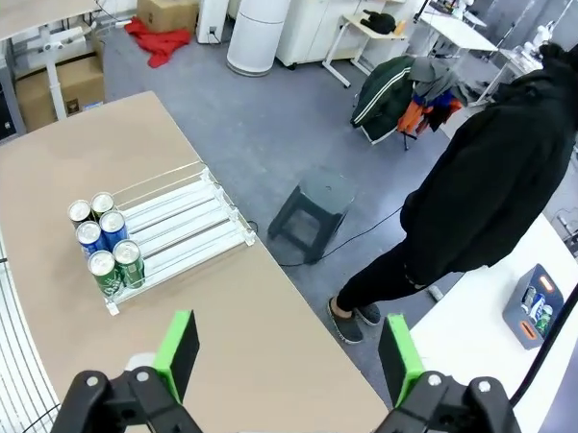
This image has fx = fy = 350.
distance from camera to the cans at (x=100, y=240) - 61.5 cm
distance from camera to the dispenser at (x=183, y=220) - 82.6 cm
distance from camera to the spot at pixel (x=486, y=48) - 274.5 cm
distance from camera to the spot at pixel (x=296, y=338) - 73.8 cm
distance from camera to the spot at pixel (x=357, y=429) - 64.1 cm
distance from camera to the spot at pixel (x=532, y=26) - 411.5 cm
